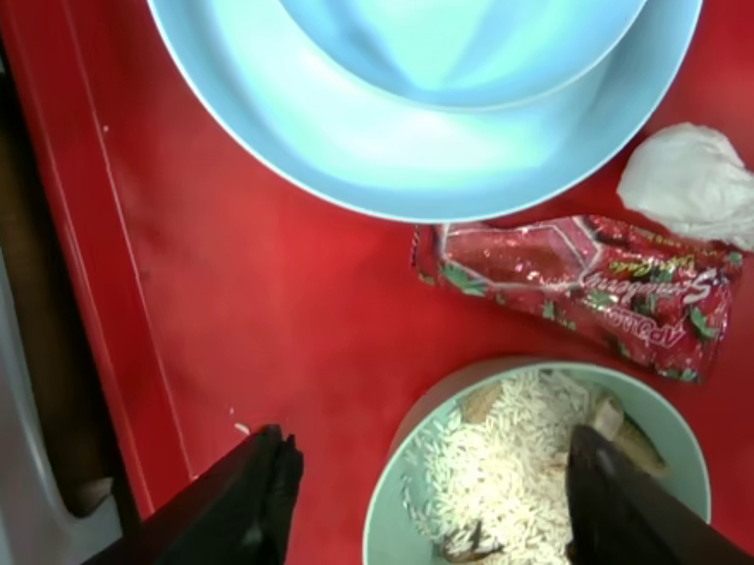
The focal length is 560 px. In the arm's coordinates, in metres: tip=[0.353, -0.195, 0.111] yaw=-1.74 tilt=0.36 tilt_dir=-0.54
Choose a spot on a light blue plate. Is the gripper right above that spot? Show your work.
Light blue plate: pixel (395, 164)
Going straight down, the gripper lands at: (385, 309)
Gap right in the picture: about 0.003 m
Gap up in the picture: about 0.054 m
Picture right, in the arm's axes = (cos(yaw), sin(yaw)) = (cos(-1.74), sin(-1.74)) = (-0.168, -0.986)
Picture up, in the arm's axes = (-sin(yaw), cos(yaw)) = (0.986, -0.168)
Move = gap right * picture right + gap up * picture up = 0.003 * (-0.168, -0.986) + 0.054 * (0.986, -0.168) = (0.053, -0.012) m
Target = tip + move = (0.353, -0.195) + (0.053, -0.012) = (0.406, -0.207) m
Length of the move = sqrt(0.053^2 + (-0.012)^2) = 0.054 m
Lined up (within 0.02 m)? 0.054 >= 0.02, so no
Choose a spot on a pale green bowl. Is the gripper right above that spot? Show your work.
Pale green bowl: pixel (543, 473)
Going straight down, the gripper lands at: (385, 309)
Gap right in the picture: about 0.061 m
Gap up in the picture: about -0.066 m
Picture right, in the arm's axes = (cos(yaw), sin(yaw)) = (cos(-1.74), sin(-1.74)) = (-0.168, -0.986)
Picture up, in the arm's axes = (-sin(yaw), cos(yaw)) = (0.986, -0.168)
Move = gap right * picture right + gap up * picture up = 0.061 * (-0.168, -0.986) + (-0.066) * (0.986, -0.168) = (-0.075, -0.049) m
Target = tip + move = (0.353, -0.195) + (-0.075, -0.049) = (0.278, -0.244) m
Length of the move = sqrt((-0.075)^2 + (-0.049)^2) = 0.090 m
Lined up (within 0.02 m)? 0.090 >= 0.02, so no
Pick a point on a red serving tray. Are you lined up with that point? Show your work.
Red serving tray: pixel (225, 291)
Going straight down, the gripper lands at: (385, 309)
Gap right in the picture: about -0.058 m
Gap up in the picture: about 0.008 m
Picture right, in the arm's axes = (cos(yaw), sin(yaw)) = (cos(-1.74), sin(-1.74)) = (-0.168, -0.986)
Picture up, in the arm's axes = (-sin(yaw), cos(yaw)) = (0.986, -0.168)
Move = gap right * picture right + gap up * picture up = -0.058 * (-0.168, -0.986) + 0.008 * (0.986, -0.168) = (0.018, 0.056) m
Target = tip + move = (0.353, -0.195) + (0.018, 0.056) = (0.371, -0.139) m
Length of the move = sqrt(0.018^2 + 0.056^2) = 0.059 m
Lined up (within 0.02 m)? 0.059 >= 0.02, so no
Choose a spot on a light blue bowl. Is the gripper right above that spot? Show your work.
Light blue bowl: pixel (449, 16)
Going straight down, the gripper lands at: (385, 309)
Gap right in the picture: about 0.021 m
Gap up in the picture: about 0.106 m
Picture right, in the arm's axes = (cos(yaw), sin(yaw)) = (cos(-1.74), sin(-1.74)) = (-0.168, -0.986)
Picture up, in the arm's axes = (-sin(yaw), cos(yaw)) = (0.986, -0.168)
Move = gap right * picture right + gap up * picture up = 0.021 * (-0.168, -0.986) + 0.106 * (0.986, -0.168) = (0.101, -0.039) m
Target = tip + move = (0.353, -0.195) + (0.101, -0.039) = (0.454, -0.234) m
Length of the move = sqrt(0.101^2 + (-0.039)^2) = 0.108 m
Lined up (within 0.02 m)? 0.108 >= 0.02, so no
